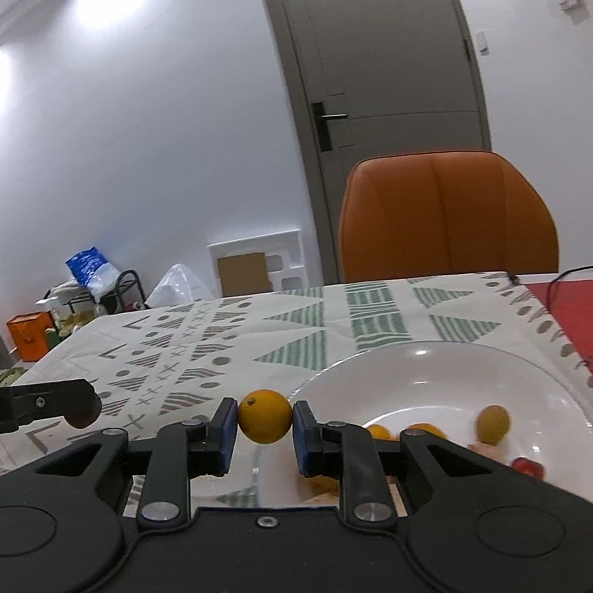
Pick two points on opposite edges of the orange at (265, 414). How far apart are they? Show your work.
True size ≈ 2.1 cm
Edges: (265, 389), (265, 444)
Apparent size = 444 - 389 = 55 px
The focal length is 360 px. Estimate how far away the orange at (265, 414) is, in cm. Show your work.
Depth = focal length × true size / apparent size = 360 × 2.1 / 55 = 13.7 cm
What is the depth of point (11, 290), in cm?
226.2
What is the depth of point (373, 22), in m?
1.161
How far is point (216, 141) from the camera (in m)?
1.577
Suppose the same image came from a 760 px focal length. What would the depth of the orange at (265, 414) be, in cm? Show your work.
Depth = focal length × true size / apparent size = 760 × 2.1 / 55 = 29.0 cm
